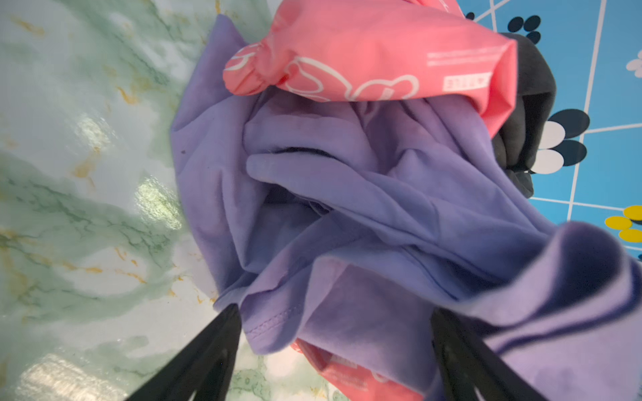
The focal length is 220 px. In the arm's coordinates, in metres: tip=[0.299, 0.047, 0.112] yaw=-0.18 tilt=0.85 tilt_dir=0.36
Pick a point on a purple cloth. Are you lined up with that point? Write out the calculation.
Purple cloth: pixel (359, 216)
Spot straight below the gripper: (278, 281)
Offset right in the image ≈ 0.013 m
Offset up in the image ≈ 0.038 m
Image right, in the arm's axes = (cos(yaw), sin(yaw)) = (cos(-0.18), sin(-0.18)) = (0.984, -0.179)
Image up, in the arm's axes = (-sin(yaw), cos(yaw)) = (0.179, 0.984)
Move = offset right × image right + offset up × image up = 0.013 × (0.984, -0.179) + 0.038 × (0.179, 0.984) = (0.020, 0.035) m
Target = tip + move = (0.299, 0.047) + (0.020, 0.035) = (0.319, 0.082) m
Distance to move = √(0.020² + 0.035²) = 0.040 m
Lined up (within 0.02 m)? 0.040 ≥ 0.02, so no
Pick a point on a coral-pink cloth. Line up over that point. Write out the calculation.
Coral-pink cloth: pixel (339, 50)
Spot straight below the gripper: (278, 281)
Offset right in the image ≈ 0.007 m
Offset up in the image ≈ 0.104 m
Image right, in the arm's axes = (cos(yaw), sin(yaw)) = (cos(-0.18), sin(-0.18)) = (0.984, -0.179)
Image up, in the arm's axes = (-sin(yaw), cos(yaw)) = (0.179, 0.984)
Move = offset right × image right + offset up × image up = 0.007 × (0.984, -0.179) + 0.104 × (0.179, 0.984) = (0.026, 0.101) m
Target = tip + move = (0.299, 0.047) + (0.026, 0.101) = (0.325, 0.148) m
Distance to move = √(0.026² + 0.101²) = 0.104 m
Lined up to begin with (within 0.02 m)? 0.104 ≥ 0.02, so no
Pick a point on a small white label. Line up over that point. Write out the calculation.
Small white label: pixel (471, 81)
Spot straight below the gripper: (278, 281)
Offset right in the image ≈ 0.049 m
Offset up in the image ≈ 0.093 m
Image right, in the arm's axes = (cos(yaw), sin(yaw)) = (cos(-0.18), sin(-0.18)) = (0.984, -0.179)
Image up, in the arm's axes = (-sin(yaw), cos(yaw)) = (0.179, 0.984)
Move = offset right × image right + offset up × image up = 0.049 × (0.984, -0.179) + 0.093 × (0.179, 0.984) = (0.065, 0.083) m
Target = tip + move = (0.299, 0.047) + (0.065, 0.083) = (0.364, 0.130) m
Distance to move = √(0.065² + 0.083²) = 0.105 m
Lined up to begin with (within 0.02 m)? 0.105 ≥ 0.02, so no
